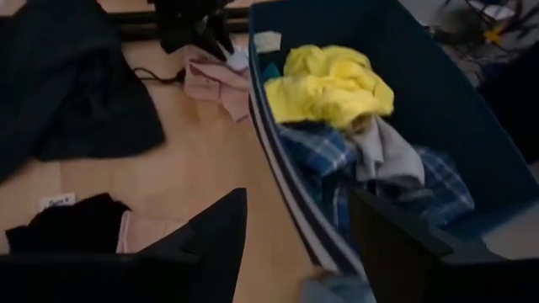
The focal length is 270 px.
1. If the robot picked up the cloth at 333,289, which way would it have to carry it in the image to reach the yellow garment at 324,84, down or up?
up
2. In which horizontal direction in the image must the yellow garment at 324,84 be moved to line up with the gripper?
left
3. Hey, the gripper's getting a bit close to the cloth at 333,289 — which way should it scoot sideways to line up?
right
